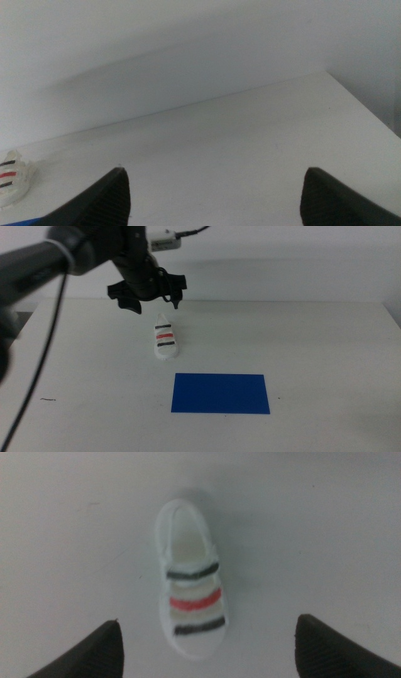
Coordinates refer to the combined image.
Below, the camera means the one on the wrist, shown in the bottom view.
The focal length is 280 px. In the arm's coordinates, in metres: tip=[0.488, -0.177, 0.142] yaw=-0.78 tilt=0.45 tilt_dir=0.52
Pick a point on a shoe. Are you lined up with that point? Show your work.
Shoe: at (190, 603)
Where the gripper would land: (190, 607)
Gap right in the image ≈ 0.001 m
Gap up in the image ≈ 0.004 m
Image right, in the arm's axes = (cos(yaw), sin(yaw)) = (cos(-0.78), sin(-0.78)) = (0.711, -0.703)
Image up, in the arm's axes = (-sin(yaw), cos(yaw)) = (0.703, 0.711)
Move = gap right × image right + gap up × image up = 0.001 × (0.711, -0.703) + 0.004 × (0.703, 0.711) = (0.004, 0.002) m
New position = tip + move = (0.488, -0.177) + (0.004, 0.002) = (0.492, -0.175) m
Distance to move = √(0.004² + 0.002²) = 0.004 m
Lined up (within 0.02 m)? 0.004 < 0.02, so yes
